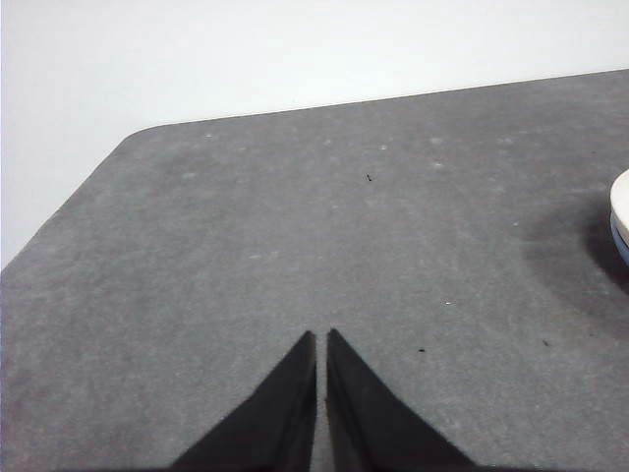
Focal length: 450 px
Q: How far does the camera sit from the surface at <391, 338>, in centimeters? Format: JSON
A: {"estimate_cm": 28.2}
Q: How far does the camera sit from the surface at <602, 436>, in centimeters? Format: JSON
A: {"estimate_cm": 21.5}
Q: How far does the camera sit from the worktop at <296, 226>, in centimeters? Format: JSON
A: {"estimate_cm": 40.9}
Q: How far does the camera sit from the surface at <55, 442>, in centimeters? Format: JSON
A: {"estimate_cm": 24.5}
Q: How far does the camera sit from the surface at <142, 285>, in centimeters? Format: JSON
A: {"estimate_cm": 35.8}
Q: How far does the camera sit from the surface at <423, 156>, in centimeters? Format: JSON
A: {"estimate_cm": 50.8}
